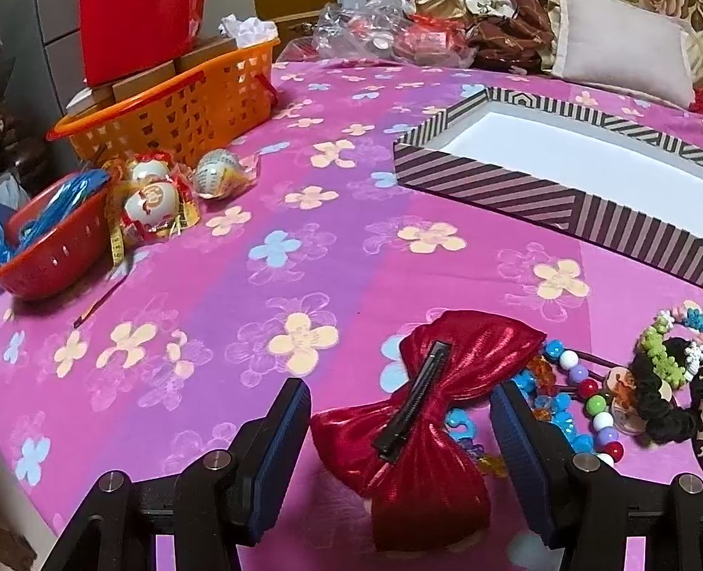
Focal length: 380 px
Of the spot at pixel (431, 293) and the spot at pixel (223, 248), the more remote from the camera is the spot at pixel (223, 248).
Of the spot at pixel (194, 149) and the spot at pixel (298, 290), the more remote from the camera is the spot at pixel (194, 149).
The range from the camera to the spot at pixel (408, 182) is 30 cm.
